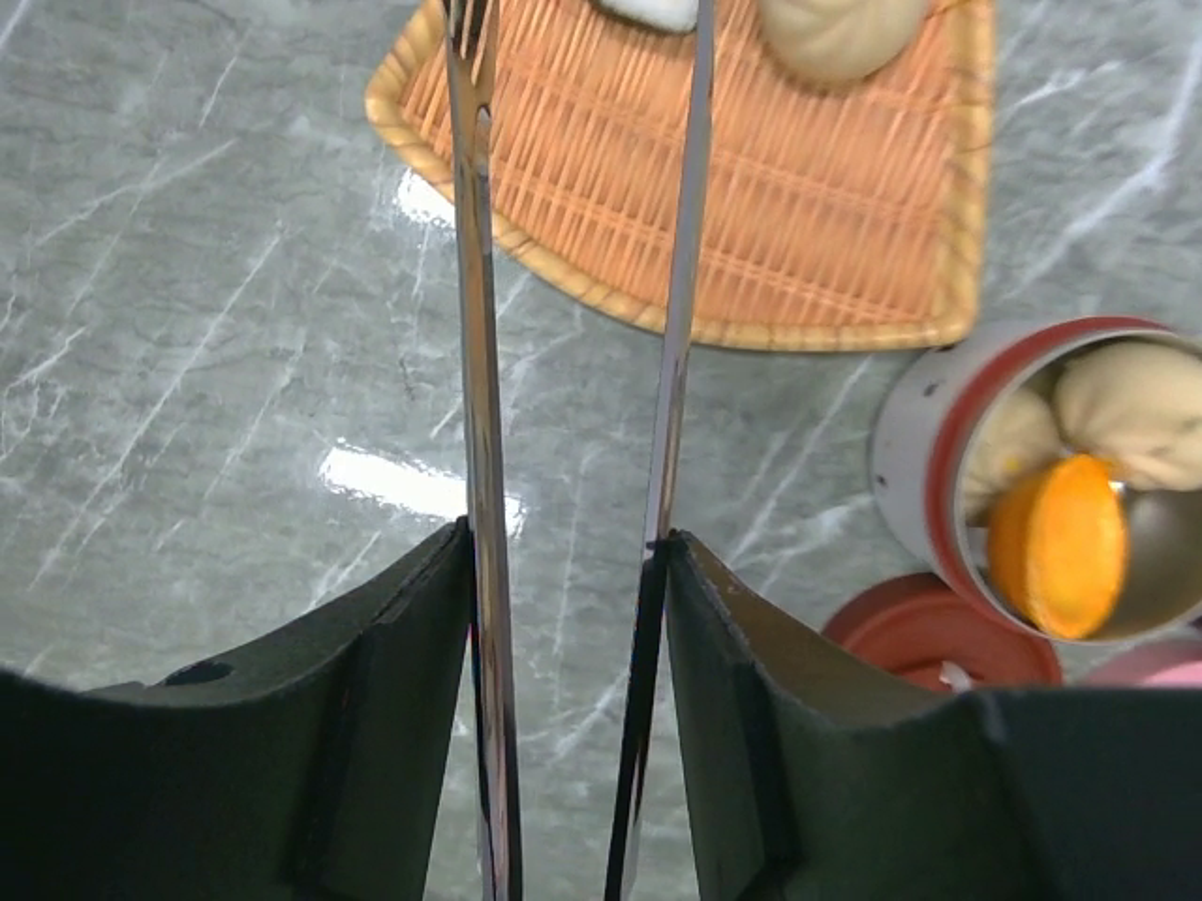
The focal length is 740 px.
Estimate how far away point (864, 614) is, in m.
0.320
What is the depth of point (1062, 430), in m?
0.271
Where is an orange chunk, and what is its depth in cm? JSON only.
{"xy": [1062, 545], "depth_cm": 25.8}
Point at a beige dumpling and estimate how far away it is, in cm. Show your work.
Location: (836, 34)
Edges: (767, 45), (908, 45)
Size in the image = 908 − 767 = 141 px
Physical size ≈ 5.0 cm
Depth = focal length × physical size / size in the image = 740 × 5.0 / 141 = 26.2 cm
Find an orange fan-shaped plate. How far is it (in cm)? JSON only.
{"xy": [789, 226], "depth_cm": 28.9}
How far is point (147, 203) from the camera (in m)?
0.297
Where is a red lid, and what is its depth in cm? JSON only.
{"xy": [940, 639], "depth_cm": 32.1}
